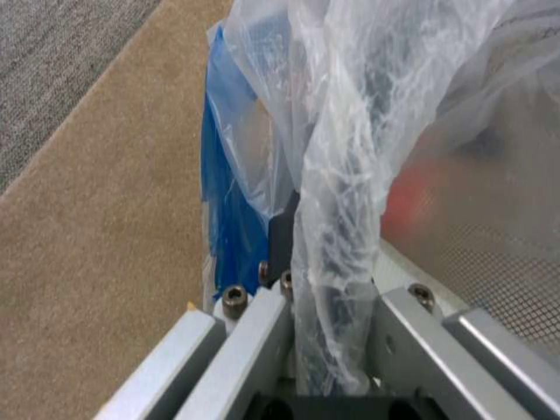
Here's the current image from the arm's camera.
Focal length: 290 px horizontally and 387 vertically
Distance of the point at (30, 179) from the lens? around 39.5 cm
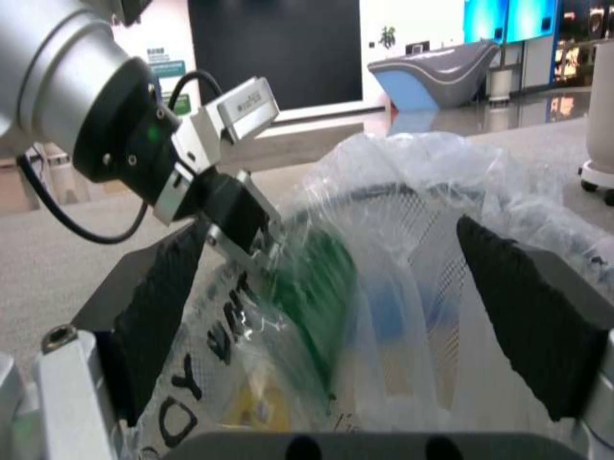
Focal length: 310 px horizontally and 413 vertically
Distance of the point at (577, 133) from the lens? around 255.3 cm
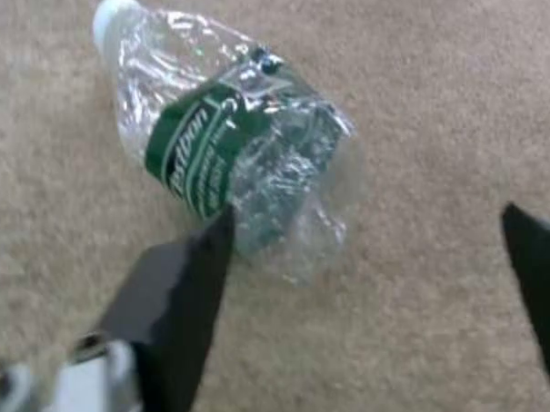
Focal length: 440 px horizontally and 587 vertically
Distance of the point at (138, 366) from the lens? around 8.9 cm
